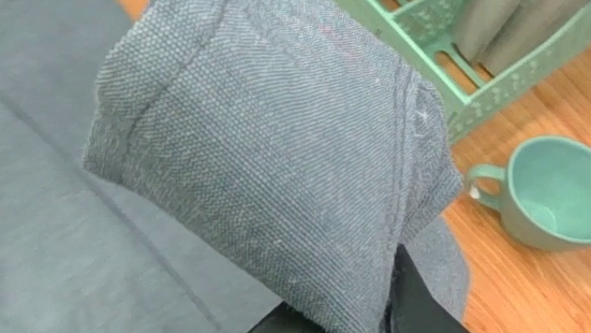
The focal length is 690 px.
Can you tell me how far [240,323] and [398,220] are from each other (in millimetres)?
338

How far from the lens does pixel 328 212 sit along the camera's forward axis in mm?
103

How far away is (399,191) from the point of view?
11.5 cm

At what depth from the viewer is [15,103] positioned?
47.9 cm

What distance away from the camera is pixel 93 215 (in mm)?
453

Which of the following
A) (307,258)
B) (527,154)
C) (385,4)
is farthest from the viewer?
(385,4)

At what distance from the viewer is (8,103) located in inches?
18.84

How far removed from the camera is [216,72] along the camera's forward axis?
0.340ft

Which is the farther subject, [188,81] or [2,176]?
[2,176]

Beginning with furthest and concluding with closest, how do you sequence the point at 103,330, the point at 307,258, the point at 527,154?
the point at 527,154 > the point at 103,330 > the point at 307,258

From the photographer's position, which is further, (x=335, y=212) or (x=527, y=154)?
(x=527, y=154)

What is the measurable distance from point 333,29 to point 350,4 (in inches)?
15.27

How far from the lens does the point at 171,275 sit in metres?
0.443

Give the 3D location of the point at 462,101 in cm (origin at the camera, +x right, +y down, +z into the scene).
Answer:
(11.3, -4.3, 45.4)

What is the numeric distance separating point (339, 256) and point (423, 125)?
3.5 centimetres

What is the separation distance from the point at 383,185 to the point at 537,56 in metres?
0.438

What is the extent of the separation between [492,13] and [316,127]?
1.546ft

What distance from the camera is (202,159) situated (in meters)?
0.102

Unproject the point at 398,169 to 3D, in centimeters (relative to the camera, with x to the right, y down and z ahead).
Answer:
(1.8, 0.1, 11.6)

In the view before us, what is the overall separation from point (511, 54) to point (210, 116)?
1.640 feet

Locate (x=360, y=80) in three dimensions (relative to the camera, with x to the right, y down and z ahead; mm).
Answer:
(11, -15, 117)

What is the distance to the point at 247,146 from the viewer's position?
10.2 centimetres

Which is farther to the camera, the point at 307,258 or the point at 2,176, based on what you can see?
the point at 2,176
